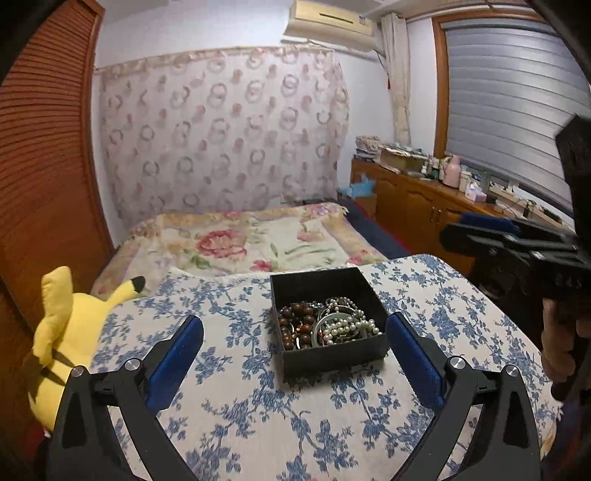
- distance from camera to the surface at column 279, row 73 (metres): 1.56
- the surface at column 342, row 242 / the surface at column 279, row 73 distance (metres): 1.65
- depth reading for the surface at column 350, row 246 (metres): 1.07
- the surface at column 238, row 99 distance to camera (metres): 1.59
